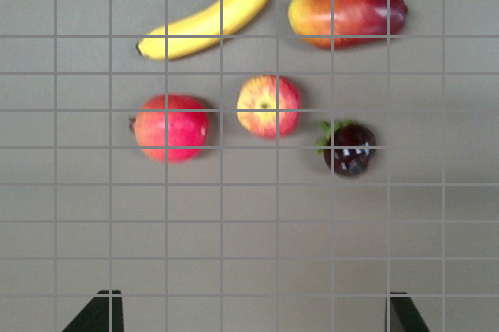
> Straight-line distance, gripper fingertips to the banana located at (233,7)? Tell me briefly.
roughly 37.1 centimetres
